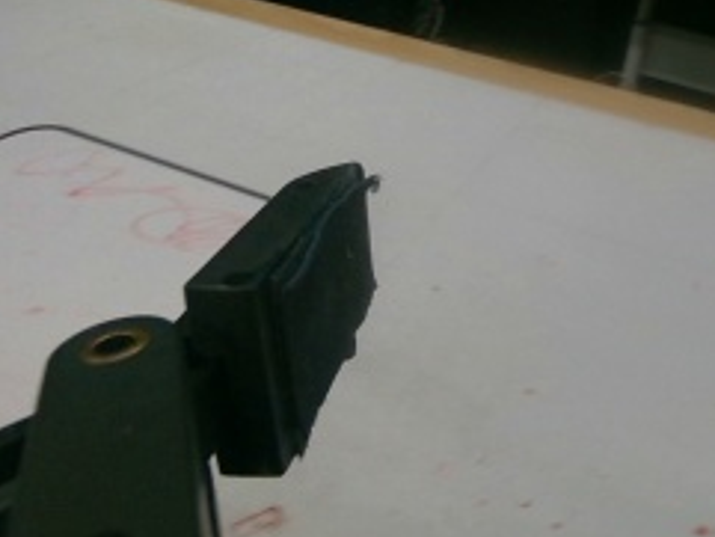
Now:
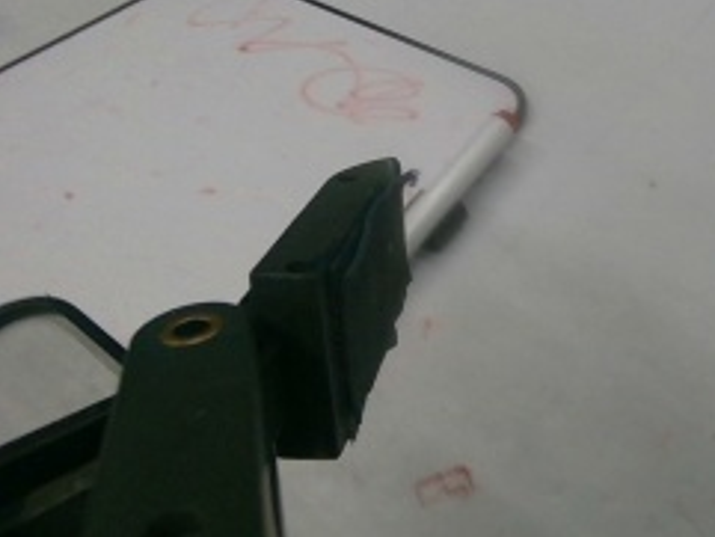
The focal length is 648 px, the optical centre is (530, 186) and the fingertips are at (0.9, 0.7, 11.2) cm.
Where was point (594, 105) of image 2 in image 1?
[392, 233]
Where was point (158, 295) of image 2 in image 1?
out of view
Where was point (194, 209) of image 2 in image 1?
[19, 326]
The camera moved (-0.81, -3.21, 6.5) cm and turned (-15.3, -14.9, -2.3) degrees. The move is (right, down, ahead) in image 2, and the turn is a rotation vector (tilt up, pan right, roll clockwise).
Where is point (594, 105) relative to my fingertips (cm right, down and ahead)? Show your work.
In image 1: (392, 233)
Lens distortion: small
With the camera's turn undone = (392, 233) rotated by (15.3, 14.9, 2.3) degrees = (564, 56)
Parallax in y = 56 − 105 = -49 px
Pixels from centre = 56 − 186 = -130 px
Depth = (focal length × move down − pixels from centre × move ahead) ÷ parallax = (648 × (-3.21) − (-130) × 6.5) ÷ (-49) = (-2080.08 − (-845)) ÷ (-49) = -1235.08 ÷ (-49) = 25.2 cm
Right of the camera = (x − centre x) × depth ÷ focal length = (594 − 530) × 25.2 ÷ 648 = 2.5 cm
Down from the camera = (y − centre y) × depth ÷ focal length = (105 − 186) × 25.2 ÷ 648 = -3.1 cm
Offset = (right, down, depth) − fingertips = (2.5, -3.1, 25.2) − (0.9, 0.7, 11.2) = (1.6, -3.8, 14.0) cm
Would the fingertips close on that exact spot? no
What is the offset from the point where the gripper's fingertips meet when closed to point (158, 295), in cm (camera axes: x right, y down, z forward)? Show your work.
In image 1: out of view, so can't triangulate
Depth by eye ≈ 19.3 cm
Right of the camera = (x − centre x) × depth ÷ focal length = (158 − 530) × 19.3 ÷ 648 = -11.1 cm
Down from the camera = (y − centre y) × depth ÷ focal length = (295 − 186) × 19.3 ÷ 648 = 3.2 cm
Offset = (right, down, depth) − fingertips = (-11.1, 3.2, 19.3) − (0.9, 0.7, 11.2) = (-12.0, 2.5, 8.1) cm
Would the fingertips close on that exact spot? no
